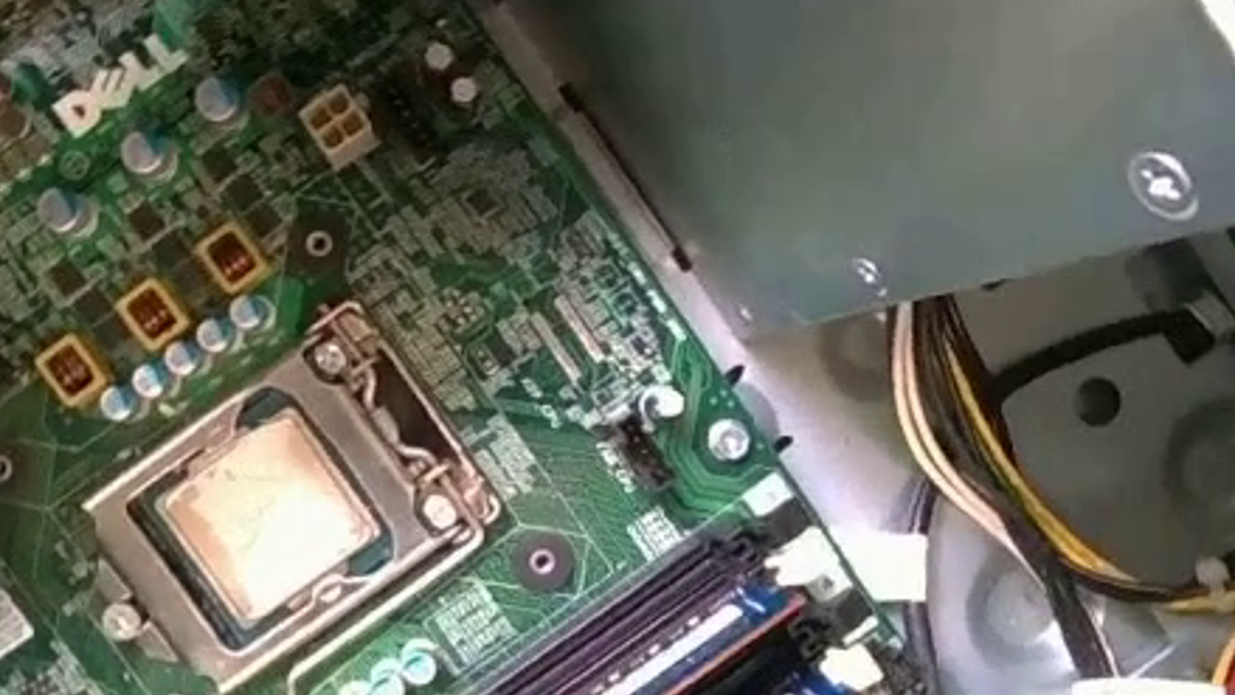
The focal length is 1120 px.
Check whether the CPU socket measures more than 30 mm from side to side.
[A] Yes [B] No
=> [A]
